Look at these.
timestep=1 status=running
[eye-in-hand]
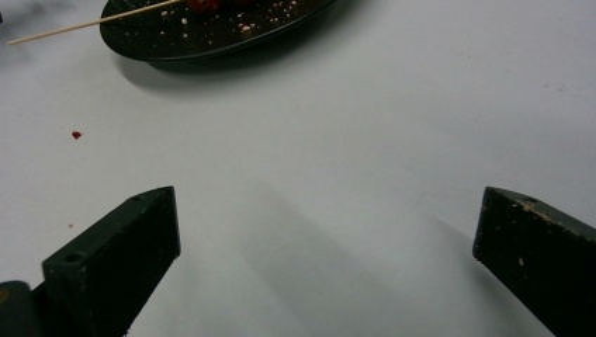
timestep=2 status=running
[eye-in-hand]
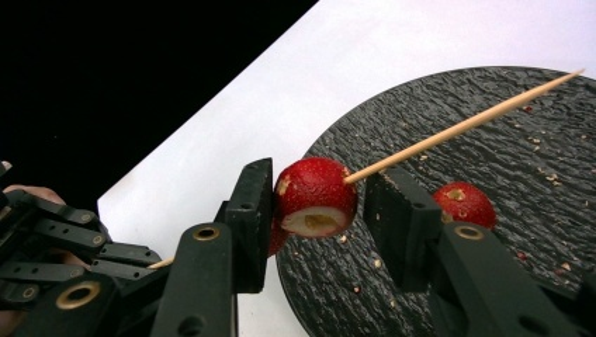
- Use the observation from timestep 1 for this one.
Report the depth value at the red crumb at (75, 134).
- Approx. 7.5 inches
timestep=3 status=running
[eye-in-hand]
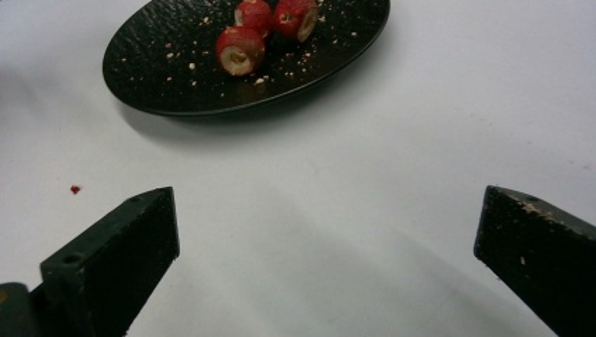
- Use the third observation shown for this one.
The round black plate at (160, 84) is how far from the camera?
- Approx. 7.9 inches
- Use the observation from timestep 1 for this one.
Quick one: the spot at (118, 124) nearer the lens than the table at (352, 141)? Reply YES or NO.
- NO
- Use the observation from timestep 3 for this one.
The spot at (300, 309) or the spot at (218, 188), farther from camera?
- The spot at (218, 188)
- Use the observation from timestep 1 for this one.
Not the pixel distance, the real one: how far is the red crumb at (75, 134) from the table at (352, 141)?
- Approx. 6.8 inches
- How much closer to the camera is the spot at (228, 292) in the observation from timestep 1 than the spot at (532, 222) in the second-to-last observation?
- 1.4 inches
